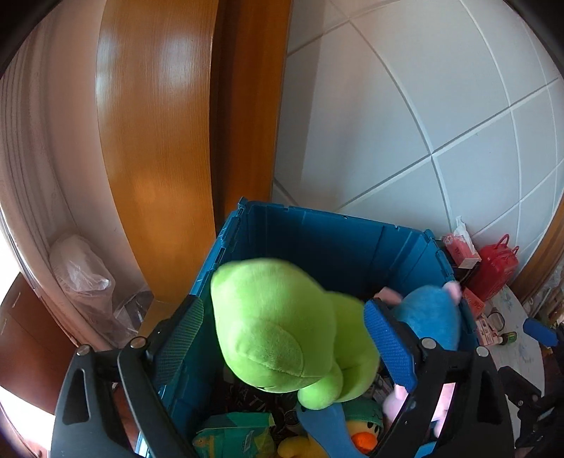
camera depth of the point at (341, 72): 37.9cm
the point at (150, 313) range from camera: 69.8cm
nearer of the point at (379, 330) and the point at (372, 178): The point at (379, 330)
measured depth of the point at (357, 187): 56.1cm
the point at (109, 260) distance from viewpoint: 86.2cm
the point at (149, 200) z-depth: 45.4cm
